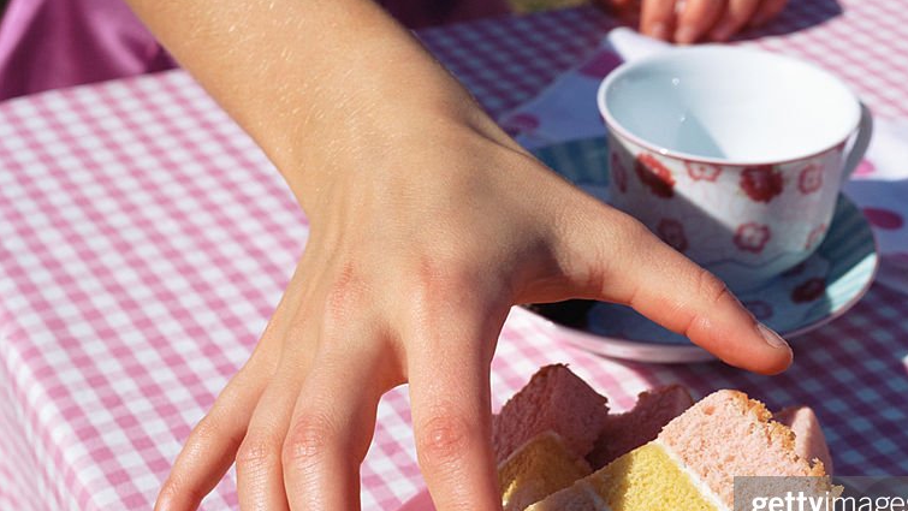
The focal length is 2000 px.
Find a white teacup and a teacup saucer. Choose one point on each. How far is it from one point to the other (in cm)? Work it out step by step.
White teacup: at (730, 154), depth ~ 80.0 cm
Teacup saucer: at (766, 303), depth ~ 75.2 cm
Difference in the image plane ~ 6.2 cm
Depth difference = 80.0 - 75.2 = 4.8 cm
Total distance = sqrt(difference in the image plane**2 + depth difference**2) = sqrt(6.2**2 + 4.8**2) = 7.8 cm
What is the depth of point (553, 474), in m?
0.597
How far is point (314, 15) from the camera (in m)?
0.710
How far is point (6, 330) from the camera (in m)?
0.747
